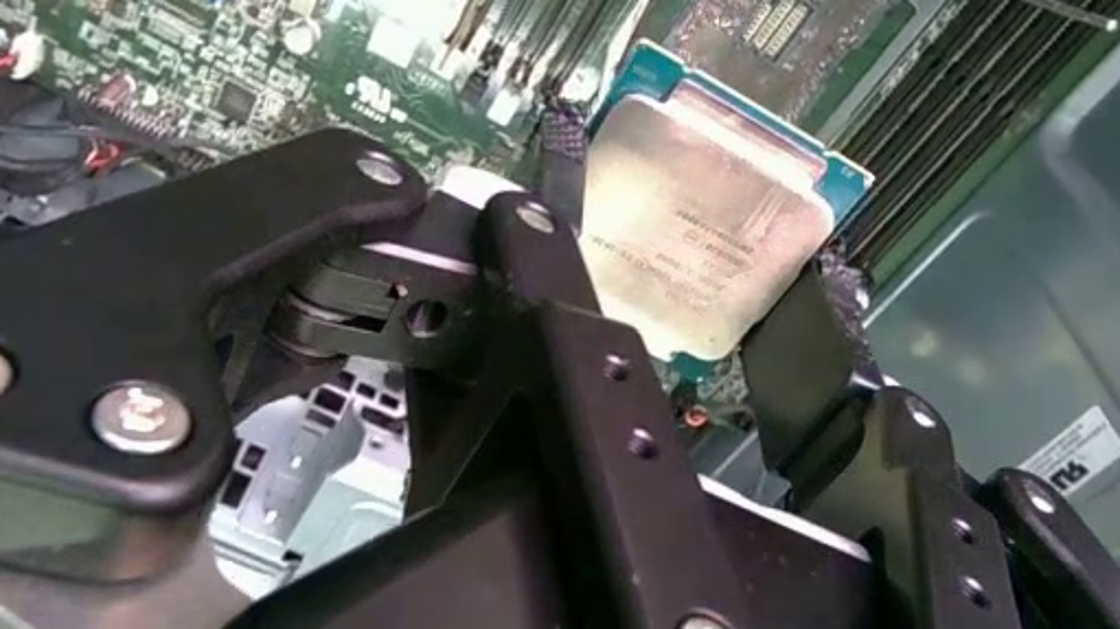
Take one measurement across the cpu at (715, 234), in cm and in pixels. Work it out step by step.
True size ~ 4.2 cm
Opposite edges: (586, 154), (791, 281)
Apparent size = sqrt((791 - 586)**2 + (281 - 154)**2) = 241 px
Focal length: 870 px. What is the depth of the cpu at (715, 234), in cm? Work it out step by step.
Distance = focal length * true size / apparent size = 870 * 4.2 / 241 = 15.2 cm
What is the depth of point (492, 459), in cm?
9.1
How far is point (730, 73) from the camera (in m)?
0.27
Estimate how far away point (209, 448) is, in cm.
6.2
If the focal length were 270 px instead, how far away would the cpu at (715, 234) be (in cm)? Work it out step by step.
Distance = focal length * true size / apparent size = 270 * 4.2 / 241 = 4.7 cm
